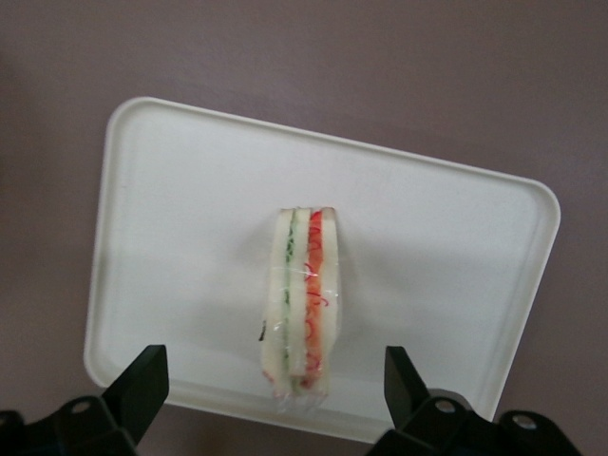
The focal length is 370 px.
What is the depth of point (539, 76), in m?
0.289
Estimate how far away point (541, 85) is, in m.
0.290
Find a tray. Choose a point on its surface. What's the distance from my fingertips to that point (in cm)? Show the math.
Where the fingertips would meet: at (279, 351), depth ≈ 16.3 cm
Tray: at (446, 242), depth ≈ 31.3 cm
Ahead = object depth - fingertip depth = 31.3 - 16.3 = 15.0 cm
Right of the fingertips ≈ 13.2 cm
Down from the fingertips ≈ -4.4 cm
Straight-line distance = √(ahead² + right² + down²) = √(15.0² + 13.2² + (-4.4)²) = 20.5 cm
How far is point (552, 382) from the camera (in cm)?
33.6
